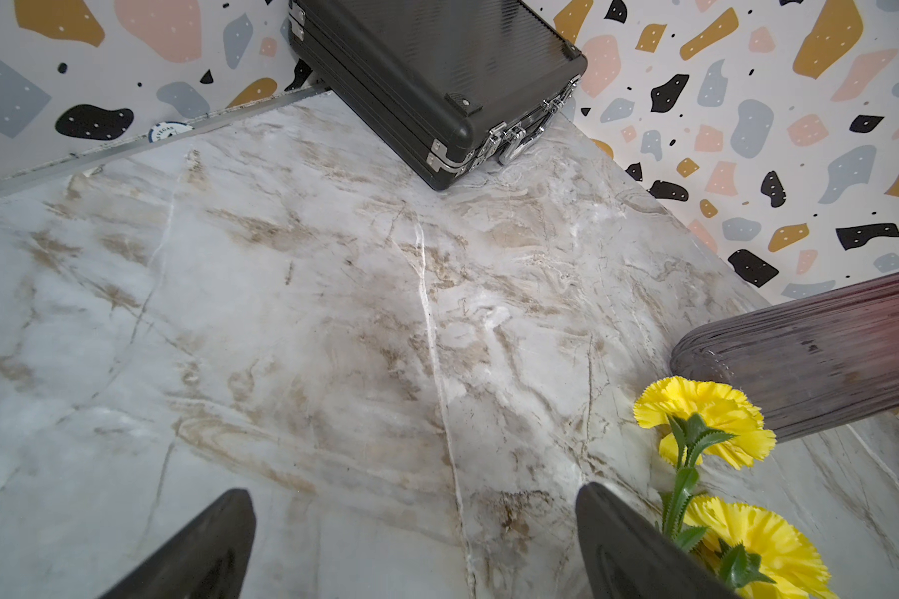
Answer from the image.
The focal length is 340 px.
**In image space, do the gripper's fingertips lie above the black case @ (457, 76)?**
No

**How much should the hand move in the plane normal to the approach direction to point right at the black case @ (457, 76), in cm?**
Right: 3.7 cm, up: 12.6 cm

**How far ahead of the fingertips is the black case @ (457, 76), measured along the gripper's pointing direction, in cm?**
Approx. 27.3 cm

